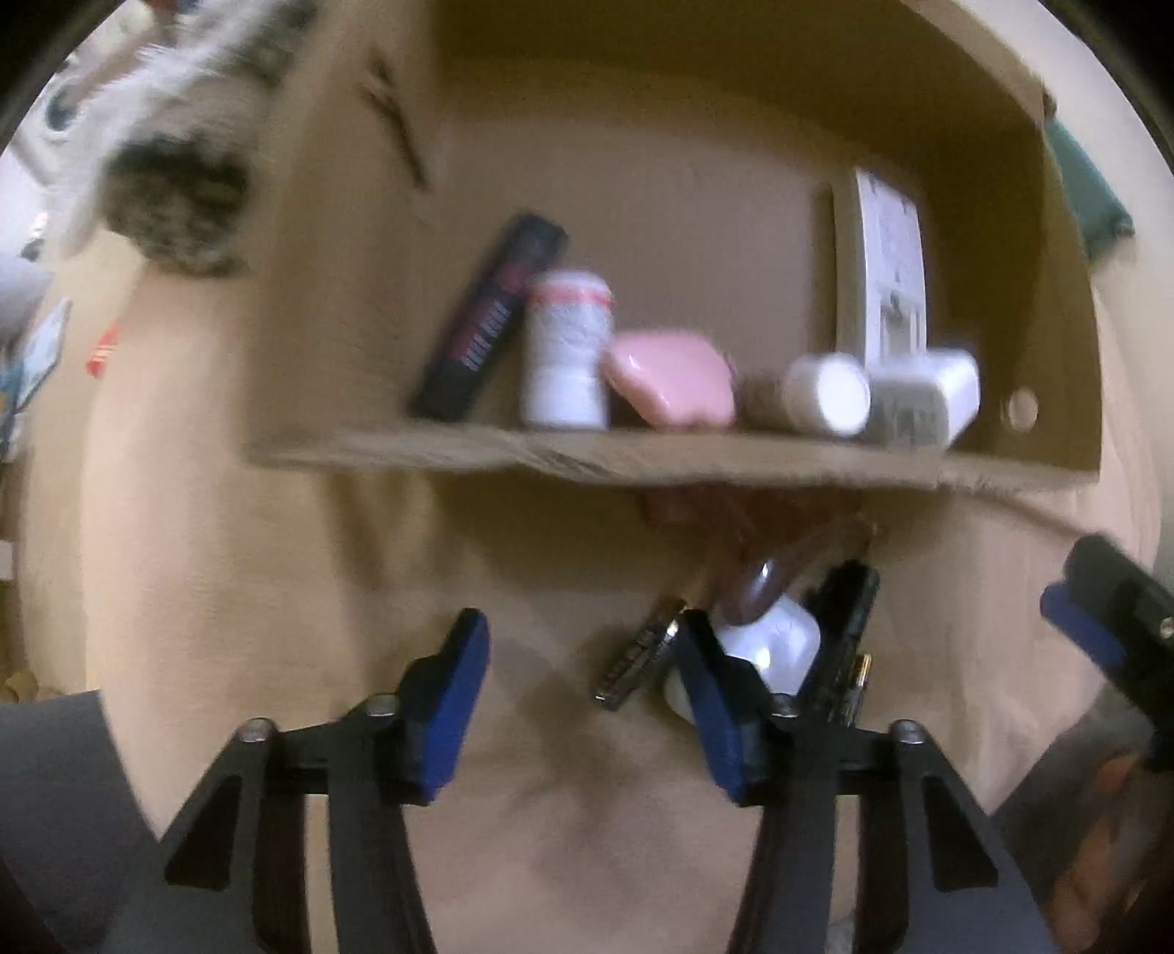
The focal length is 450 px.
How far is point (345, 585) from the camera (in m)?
0.127
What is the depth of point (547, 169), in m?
0.139
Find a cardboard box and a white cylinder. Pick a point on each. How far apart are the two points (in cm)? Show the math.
Cardboard box: at (687, 137), depth ≈ 14.4 cm
White cylinder: at (569, 310), depth ≈ 12.6 cm
Gap in the image plane ≈ 11.0 cm
Depth gap = 14.4 − 12.6 = 1.8 cm
Distance = √(gap in the image plane² + depth gap²) = √(11.0² + 1.8²) = 11.1 cm
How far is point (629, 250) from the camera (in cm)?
14.9
